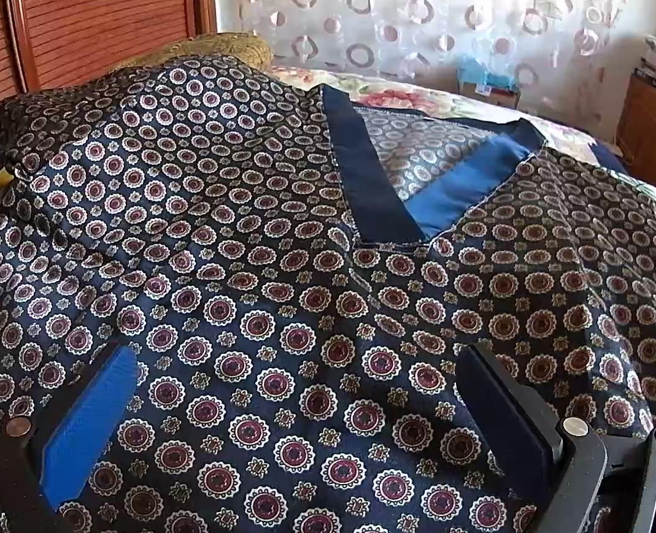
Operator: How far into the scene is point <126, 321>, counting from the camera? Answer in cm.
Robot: That's 17.2 centimetres.
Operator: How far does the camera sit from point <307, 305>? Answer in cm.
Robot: Looks like 17.7 centimetres.
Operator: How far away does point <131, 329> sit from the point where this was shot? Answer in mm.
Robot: It's roughly 169 millimetres from the lens.
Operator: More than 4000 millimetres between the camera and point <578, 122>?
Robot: Nope.
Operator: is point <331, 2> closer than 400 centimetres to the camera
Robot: Yep.
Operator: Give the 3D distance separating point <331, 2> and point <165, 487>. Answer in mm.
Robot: That's roughly 2131 millimetres.
